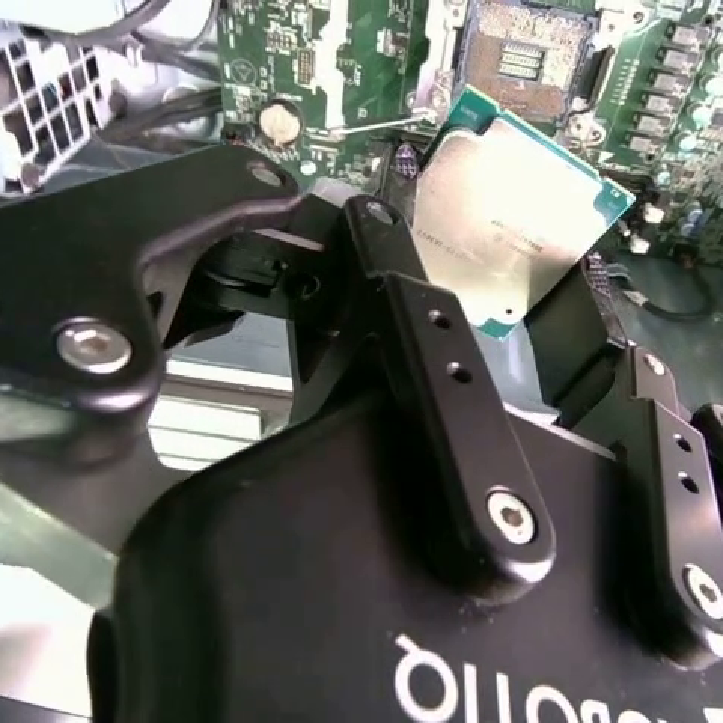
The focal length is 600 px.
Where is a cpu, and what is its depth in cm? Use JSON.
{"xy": [511, 214], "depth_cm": 14.3}
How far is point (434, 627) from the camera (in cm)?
6.0
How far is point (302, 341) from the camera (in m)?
0.114
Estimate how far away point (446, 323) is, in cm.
9.3
